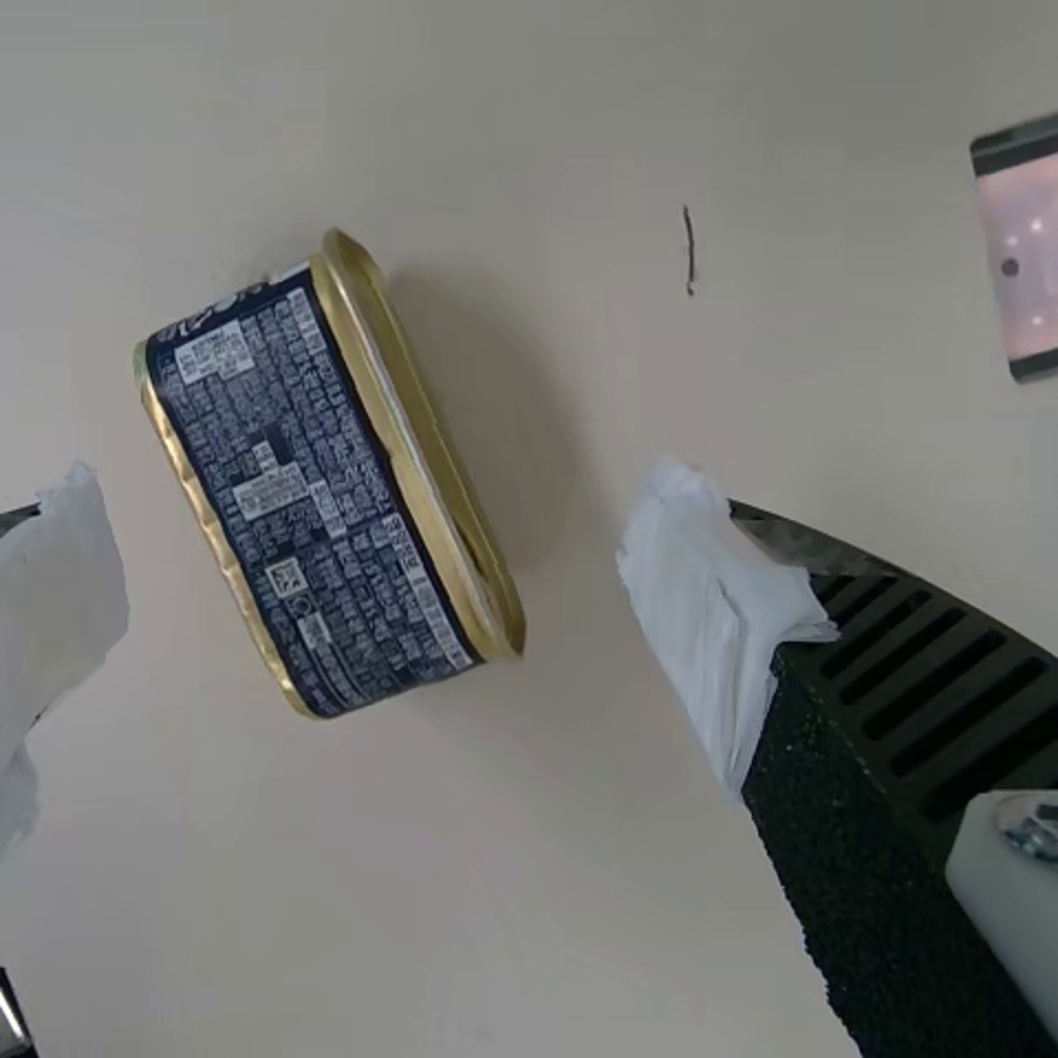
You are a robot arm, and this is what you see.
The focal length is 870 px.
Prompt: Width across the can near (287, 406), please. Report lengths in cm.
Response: 5.3 centimetres

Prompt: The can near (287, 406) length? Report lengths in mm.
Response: 88 millimetres

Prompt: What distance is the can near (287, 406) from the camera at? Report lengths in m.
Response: 0.172 metres

